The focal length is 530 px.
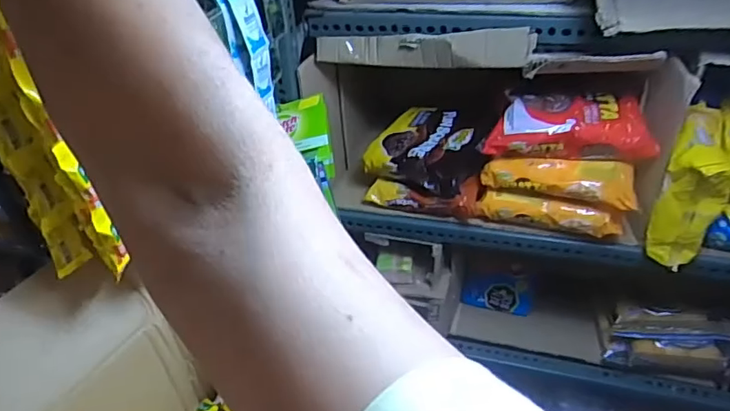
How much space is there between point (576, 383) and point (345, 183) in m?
0.642

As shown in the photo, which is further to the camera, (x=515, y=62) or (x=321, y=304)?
(x=515, y=62)

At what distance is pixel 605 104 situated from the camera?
81.1 centimetres

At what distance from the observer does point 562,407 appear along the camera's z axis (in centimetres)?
120.4

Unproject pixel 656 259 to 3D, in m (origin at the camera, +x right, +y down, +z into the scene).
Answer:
(0.440, 0.084, 0.842)

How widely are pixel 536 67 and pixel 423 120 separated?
0.264 m

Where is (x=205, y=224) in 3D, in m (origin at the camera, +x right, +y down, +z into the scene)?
(-0.055, 0.007, 0.177)

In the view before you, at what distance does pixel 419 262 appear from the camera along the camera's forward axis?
110.6 centimetres

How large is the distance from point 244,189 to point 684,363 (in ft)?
3.717

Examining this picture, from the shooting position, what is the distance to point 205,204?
0.180 metres

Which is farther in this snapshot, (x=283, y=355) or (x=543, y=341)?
(x=543, y=341)

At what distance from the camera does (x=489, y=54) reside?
31.72 inches

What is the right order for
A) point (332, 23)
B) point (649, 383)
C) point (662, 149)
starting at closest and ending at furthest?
point (662, 149) → point (332, 23) → point (649, 383)

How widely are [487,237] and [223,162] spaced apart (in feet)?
2.637

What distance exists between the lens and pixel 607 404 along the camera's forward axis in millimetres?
1162

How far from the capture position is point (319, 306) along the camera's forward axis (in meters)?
0.162

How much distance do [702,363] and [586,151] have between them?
21.61 inches

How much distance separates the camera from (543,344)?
1187mm

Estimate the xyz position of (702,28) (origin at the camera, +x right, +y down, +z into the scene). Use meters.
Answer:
(0.403, -0.212, 0.683)

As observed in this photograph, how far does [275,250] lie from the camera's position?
169 mm

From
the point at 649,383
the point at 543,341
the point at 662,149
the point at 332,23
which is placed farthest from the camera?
the point at 543,341

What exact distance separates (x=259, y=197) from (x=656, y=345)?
1076mm

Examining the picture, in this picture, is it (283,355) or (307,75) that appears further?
(307,75)
